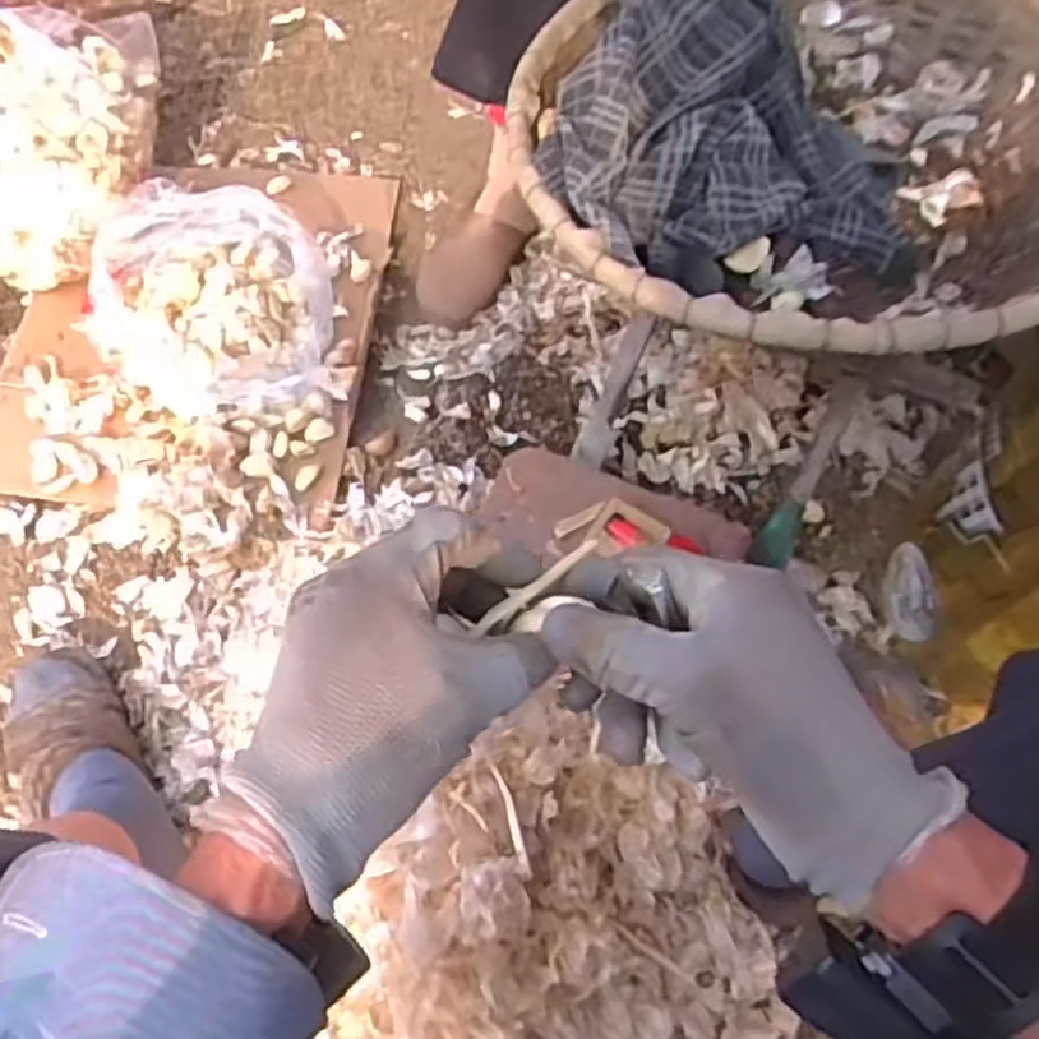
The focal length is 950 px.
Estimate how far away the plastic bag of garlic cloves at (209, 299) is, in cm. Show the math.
Edges: (88, 299), (335, 299)
True size ≈ 26.3 cm
Size in pixels = 335 − 88 = 247 px
Distance = focal length × true size ÷ size in pixels = 950 × 26.3 ÷ 247 = 101.2 cm
